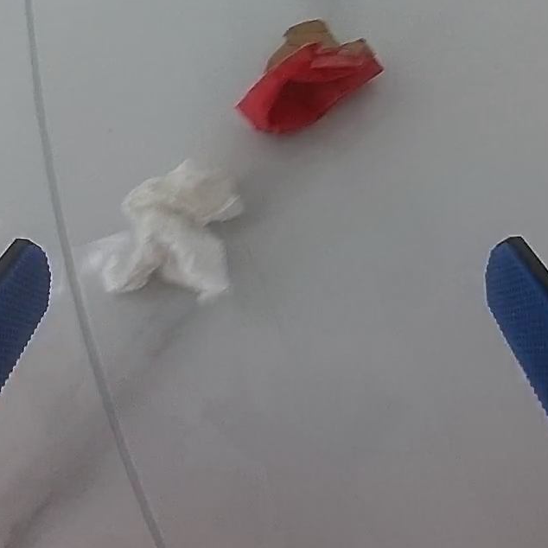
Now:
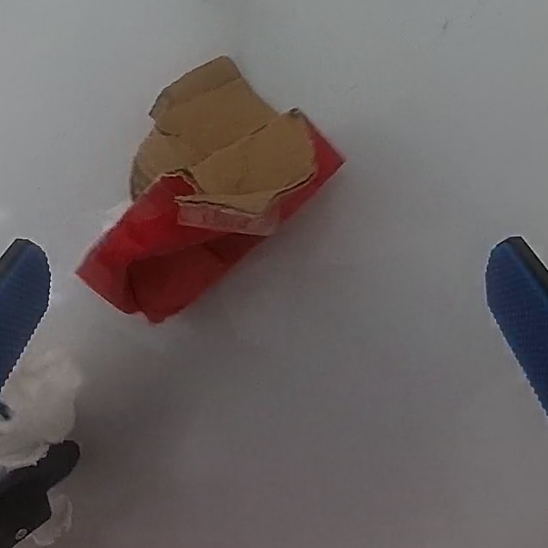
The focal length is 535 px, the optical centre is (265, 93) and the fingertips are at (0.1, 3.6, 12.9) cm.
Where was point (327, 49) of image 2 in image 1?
[377, 22]
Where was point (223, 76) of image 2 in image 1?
[320, 28]
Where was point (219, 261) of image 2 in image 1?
[312, 113]
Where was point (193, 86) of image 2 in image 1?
[305, 29]
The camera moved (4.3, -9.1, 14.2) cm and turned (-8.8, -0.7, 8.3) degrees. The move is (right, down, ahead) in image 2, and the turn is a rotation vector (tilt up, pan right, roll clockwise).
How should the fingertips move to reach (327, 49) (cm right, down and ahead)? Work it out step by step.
Match in image 1: (377, 22)
Lens distortion: small
With the camera's turn undone = (377, 22) rotated by (8.8, 0.7, -8.3) degrees = (370, -81)
Disparity in y = -81 - 49 = -130 px
Pixels from centre = -81 - 93 = -174 px
Depth = (focal length * move down - pixels from centre * move ahead) / disparity = (535 * (-9.1) - (-174) * 14.2) / (-130) = (-4868.5 - (-2470.8)) / (-130) = -2397.7 / (-130) = 18.4 cm
Right of the camera = (x - centre x) * depth / focal length = (327 - 265) * 18.4 / 535 = 2.1 cm
Down from the camera = (y - centre y) * depth / focal length = (49 - 93) * 18.4 / 535 = -1.5 cm
Offset = (right, down, depth) - fingertips = (2.1, -1.5, 18.4) - (0.1, 3.6, 12.9) = (2.0, -5.1, 5.5) cm
Is that point where the fingertips would close? no
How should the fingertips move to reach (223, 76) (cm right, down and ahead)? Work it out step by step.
Match in image 1: (320, 28)
Lens distortion: small
With the camera's turn undone = (320, 28) rotated by (8.8, 0.7, -8.3) degrees = (312, -66)
Disparity in y = -66 - 76 = -142 px
Pixels from centre = -66 - 93 = -159 px
Depth = (focal length * move down - pixels from centre * move ahead) / disparity = (535 * (-9.1) - (-159) * 14.2) / (-142) = (-4868.5 - (-2257.8)) / (-142) = -2610.7 / (-142) = 18.4 cm
Right of the camera = (x - centre x) * depth / focal length = (223 - 265) * 18.4 / 535 = -1.4 cm
Down from the camera = (y - centre y) * depth / focal length = (76 - 93) * 18.4 / 535 = -0.6 cm
Offset = (right, down, depth) - fingertips = (-1.4, -0.6, 18.4) - (0.1, 3.6, 12.9) = (-1.5, -4.2, 5.5) cm
Is that point where the fingertips would close? no
